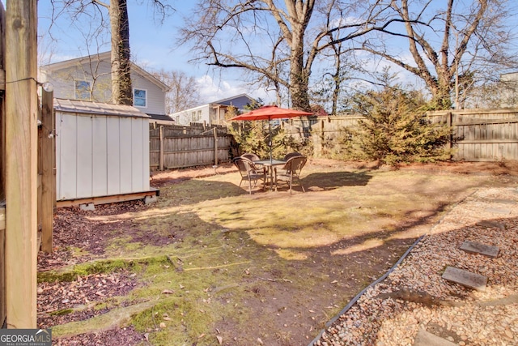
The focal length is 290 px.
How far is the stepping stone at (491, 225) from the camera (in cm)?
392.4
